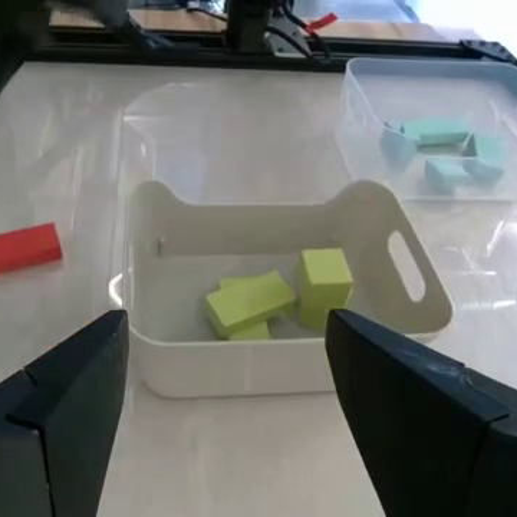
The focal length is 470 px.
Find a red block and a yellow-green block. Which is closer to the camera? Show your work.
Red block: pixel (20, 249), depth ≈ 37.2 cm
Yellow-green block: pixel (247, 302), depth ≈ 32.9 cm
Depths: 32.9 < 37.2
Closer: yellow-green block
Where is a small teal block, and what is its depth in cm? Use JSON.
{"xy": [445, 173], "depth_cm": 43.4}
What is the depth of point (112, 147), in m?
0.49
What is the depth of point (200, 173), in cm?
47.1
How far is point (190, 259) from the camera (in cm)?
38.7
